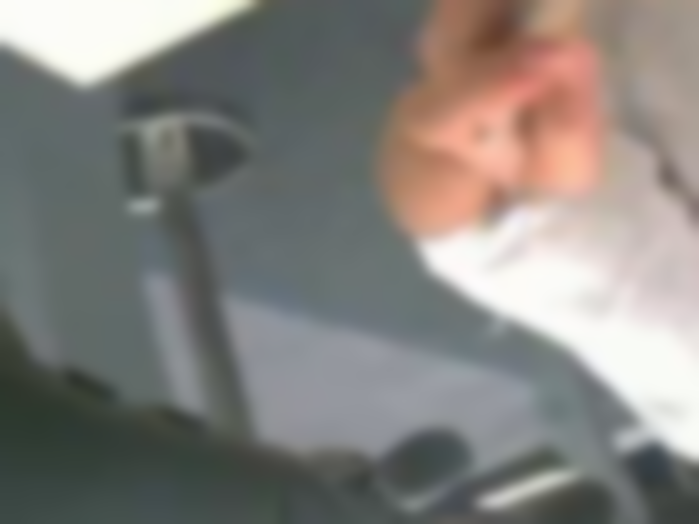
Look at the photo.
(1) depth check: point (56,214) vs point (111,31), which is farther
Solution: Point (56,214).
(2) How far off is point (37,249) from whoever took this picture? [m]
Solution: It's 1.41 m away.
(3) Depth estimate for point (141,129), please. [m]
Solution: Point (141,129) sits about 2.08 m away.
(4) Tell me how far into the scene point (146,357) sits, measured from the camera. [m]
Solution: Roughly 1.50 m.
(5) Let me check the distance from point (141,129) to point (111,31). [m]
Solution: Looks like 1.52 m.
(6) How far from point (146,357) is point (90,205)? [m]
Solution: It's about 0.23 m.
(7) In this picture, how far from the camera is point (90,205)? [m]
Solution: Around 1.53 m.
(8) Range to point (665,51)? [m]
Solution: It's 0.55 m away.
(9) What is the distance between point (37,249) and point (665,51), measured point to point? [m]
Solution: Looks like 1.03 m.
